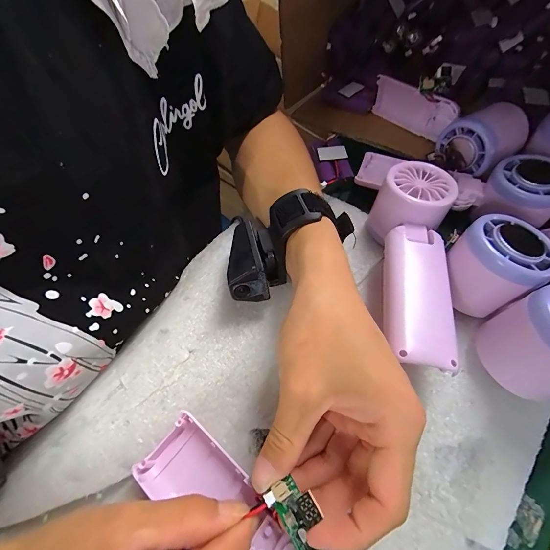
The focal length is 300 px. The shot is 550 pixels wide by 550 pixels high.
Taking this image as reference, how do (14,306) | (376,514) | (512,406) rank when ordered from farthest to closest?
1. (512,406)
2. (14,306)
3. (376,514)

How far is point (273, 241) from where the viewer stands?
220 mm

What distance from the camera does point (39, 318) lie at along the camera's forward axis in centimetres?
16.5

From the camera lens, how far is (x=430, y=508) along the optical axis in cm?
17.1

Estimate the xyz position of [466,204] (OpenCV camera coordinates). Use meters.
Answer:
(0.171, -0.063, 0.263)

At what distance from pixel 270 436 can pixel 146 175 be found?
0.178 meters

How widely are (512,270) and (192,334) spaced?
21.9 centimetres

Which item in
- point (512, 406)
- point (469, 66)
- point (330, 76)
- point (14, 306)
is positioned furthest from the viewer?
point (330, 76)

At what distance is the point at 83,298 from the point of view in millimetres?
187

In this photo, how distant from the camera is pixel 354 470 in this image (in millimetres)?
151

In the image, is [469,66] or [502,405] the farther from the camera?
[469,66]

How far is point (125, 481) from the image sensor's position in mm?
183

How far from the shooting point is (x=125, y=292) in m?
0.215

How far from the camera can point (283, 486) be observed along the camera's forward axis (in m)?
0.146

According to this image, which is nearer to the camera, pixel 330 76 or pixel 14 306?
pixel 14 306

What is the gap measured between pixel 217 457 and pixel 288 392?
0.245 ft

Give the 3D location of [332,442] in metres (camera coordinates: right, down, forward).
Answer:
(0.033, 0.096, 0.169)

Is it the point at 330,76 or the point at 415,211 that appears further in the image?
the point at 330,76

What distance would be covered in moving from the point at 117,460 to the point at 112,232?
14.3cm

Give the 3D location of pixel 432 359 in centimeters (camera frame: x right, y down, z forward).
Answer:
(9.1, 4.9, 17.0)

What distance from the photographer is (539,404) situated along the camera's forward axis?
0.612ft

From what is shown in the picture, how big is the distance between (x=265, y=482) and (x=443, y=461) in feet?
0.383

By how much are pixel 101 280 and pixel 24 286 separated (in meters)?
0.041
